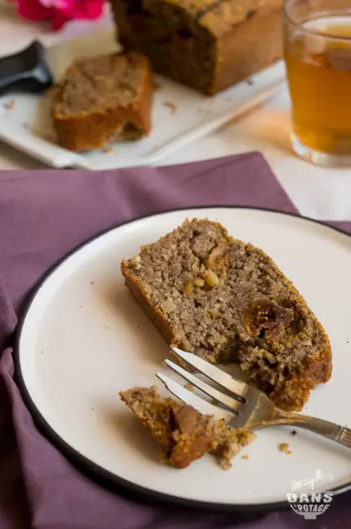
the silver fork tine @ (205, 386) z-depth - 48 centimetres.
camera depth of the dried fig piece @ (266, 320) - 50 centimetres.
